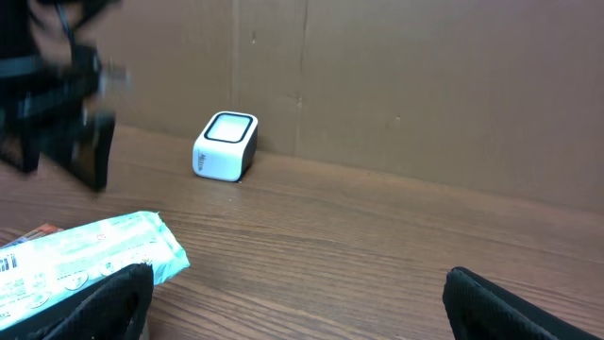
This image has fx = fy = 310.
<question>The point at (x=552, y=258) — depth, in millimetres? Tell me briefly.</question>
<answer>The distance from the camera to the point at (x=552, y=258) is 414 mm.</answer>
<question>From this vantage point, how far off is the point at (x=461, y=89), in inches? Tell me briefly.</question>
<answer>The distance from the camera to the point at (x=461, y=89) is 20.6 in.</answer>
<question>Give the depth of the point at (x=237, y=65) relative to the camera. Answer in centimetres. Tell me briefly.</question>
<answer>From the viewpoint of this photo, the point at (x=237, y=65) is 61.1 cm away.</answer>
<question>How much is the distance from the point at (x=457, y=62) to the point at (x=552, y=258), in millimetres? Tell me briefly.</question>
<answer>Straight-line distance, the point at (x=457, y=62) to the point at (x=552, y=258): 325 mm.</answer>
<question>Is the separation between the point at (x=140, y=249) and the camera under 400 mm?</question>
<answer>yes</answer>
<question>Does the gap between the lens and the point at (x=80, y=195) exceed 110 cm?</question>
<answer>no</answer>
